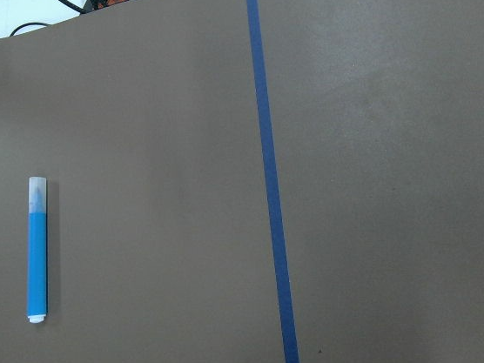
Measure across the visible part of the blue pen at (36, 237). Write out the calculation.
True size: about 13.4 cm
Edge pixels: (36, 177), (36, 322)
Size in pixels = 322 - 177 = 145 px
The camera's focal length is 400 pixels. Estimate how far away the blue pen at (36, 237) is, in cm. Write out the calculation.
Distance from the camera = focal length * true size / size in pixels = 400 * 13.4 / 145 = 37.0 cm
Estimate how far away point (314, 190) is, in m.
0.316
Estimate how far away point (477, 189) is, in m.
0.283
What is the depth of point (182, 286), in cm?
33.1
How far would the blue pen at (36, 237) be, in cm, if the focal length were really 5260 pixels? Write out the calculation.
Distance from the camera = focal length * true size / size in pixels = 5260 * 13.4 / 145 = 486.1 cm
